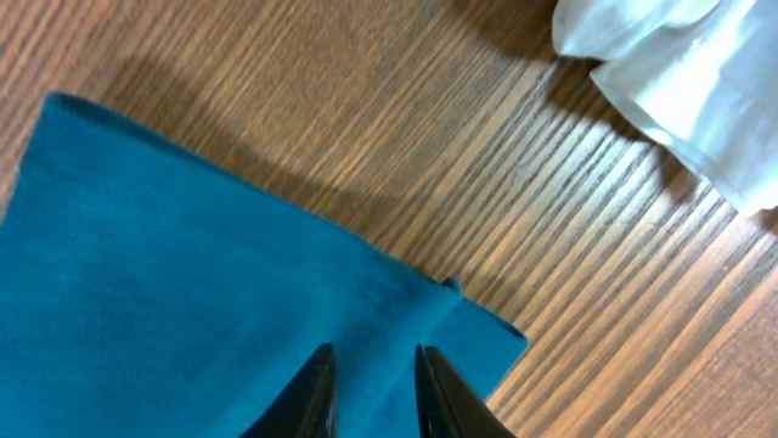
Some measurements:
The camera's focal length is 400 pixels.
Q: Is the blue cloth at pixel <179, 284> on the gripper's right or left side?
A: Left
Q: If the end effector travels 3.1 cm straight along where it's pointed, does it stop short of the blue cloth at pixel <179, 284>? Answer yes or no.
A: Yes
